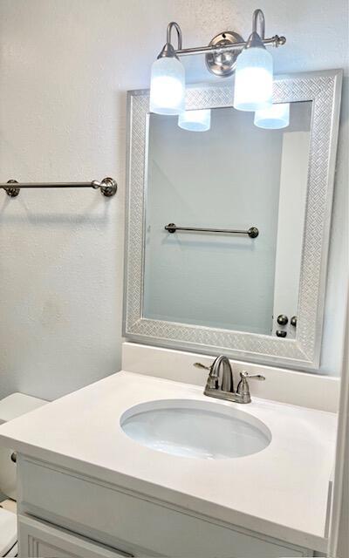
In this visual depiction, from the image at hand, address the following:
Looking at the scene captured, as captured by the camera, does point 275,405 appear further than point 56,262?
No

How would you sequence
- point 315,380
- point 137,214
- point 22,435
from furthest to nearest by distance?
point 137,214 → point 315,380 → point 22,435

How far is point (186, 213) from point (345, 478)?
3.10ft

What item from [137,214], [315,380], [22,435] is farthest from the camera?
[137,214]

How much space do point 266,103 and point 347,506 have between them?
95cm

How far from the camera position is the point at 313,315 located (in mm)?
1163

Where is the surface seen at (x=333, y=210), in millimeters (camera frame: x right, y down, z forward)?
(408, -175, 1130)

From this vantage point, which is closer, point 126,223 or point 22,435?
point 22,435

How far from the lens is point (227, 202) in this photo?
1.27m

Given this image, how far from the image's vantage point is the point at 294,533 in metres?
0.70

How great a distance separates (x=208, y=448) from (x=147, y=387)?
245 mm

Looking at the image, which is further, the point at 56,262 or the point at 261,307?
the point at 56,262

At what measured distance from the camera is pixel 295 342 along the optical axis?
1.19m

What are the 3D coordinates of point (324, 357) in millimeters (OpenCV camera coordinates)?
(398, 208, 1174)

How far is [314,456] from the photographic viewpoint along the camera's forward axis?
92 centimetres

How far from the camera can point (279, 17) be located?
1.17m

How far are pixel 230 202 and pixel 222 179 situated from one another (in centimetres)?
7

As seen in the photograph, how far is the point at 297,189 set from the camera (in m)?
1.17

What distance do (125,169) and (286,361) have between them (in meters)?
0.77

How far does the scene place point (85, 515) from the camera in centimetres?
91

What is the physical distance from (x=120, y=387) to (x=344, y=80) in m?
1.01

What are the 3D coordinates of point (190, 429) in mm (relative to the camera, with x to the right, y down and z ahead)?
(44, 411, 1206)

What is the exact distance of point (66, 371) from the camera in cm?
159
